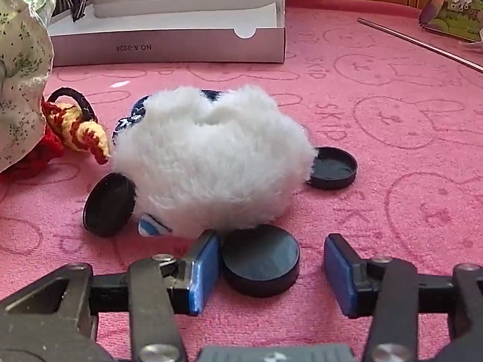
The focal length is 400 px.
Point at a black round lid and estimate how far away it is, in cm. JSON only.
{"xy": [262, 265], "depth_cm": 14.8}
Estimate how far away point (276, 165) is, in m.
0.170
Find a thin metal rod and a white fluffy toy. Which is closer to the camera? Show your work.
Thin metal rod: at (429, 46), depth ≈ 43.3 cm
White fluffy toy: at (212, 158), depth ≈ 16.5 cm
Depths: 16.5 < 43.3
Closer: white fluffy toy
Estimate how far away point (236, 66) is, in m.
0.365
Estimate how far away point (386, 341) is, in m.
0.061
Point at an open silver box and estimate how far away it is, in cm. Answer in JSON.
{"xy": [175, 47], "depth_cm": 36.0}
